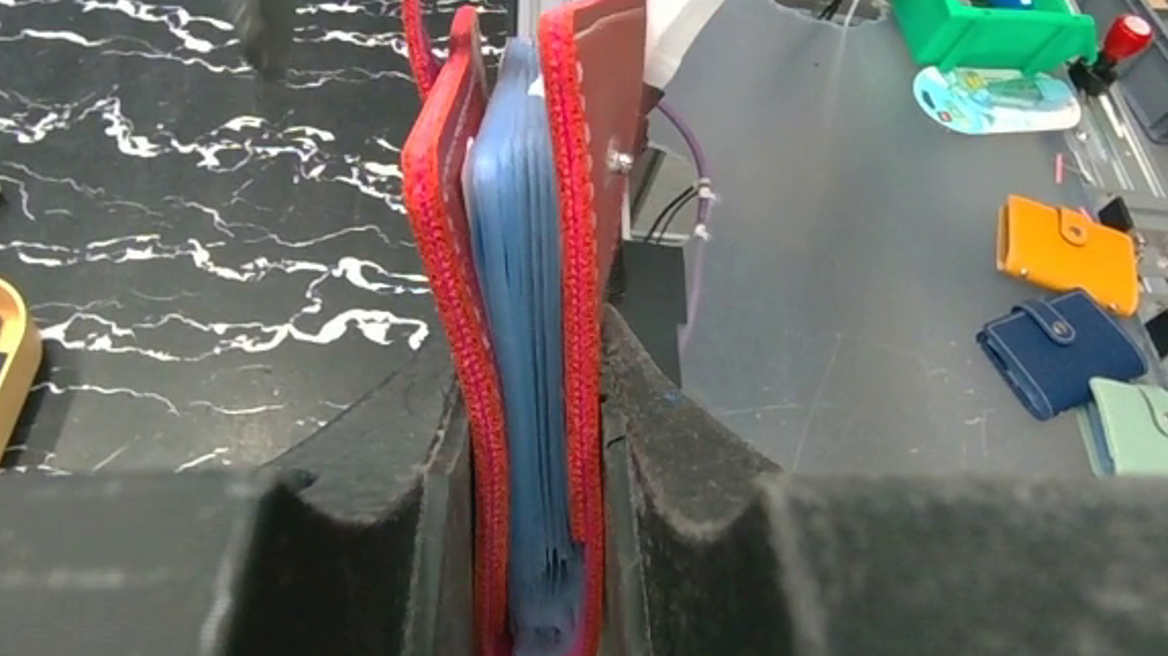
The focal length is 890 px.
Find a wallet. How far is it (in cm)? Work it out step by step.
Location: (1063, 253)
Opposite edges: (999, 227), (1135, 276)
Size in the image = √((1135 - 999)² + (276 - 227)²) = 145 px
Physical size ≈ 11.4 cm
Distance from the camera = focal length · physical size / size in the image = 890 · 11.4 / 145 = 70.0 cm
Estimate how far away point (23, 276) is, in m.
0.557
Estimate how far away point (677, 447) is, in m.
0.081
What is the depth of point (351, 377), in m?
0.553
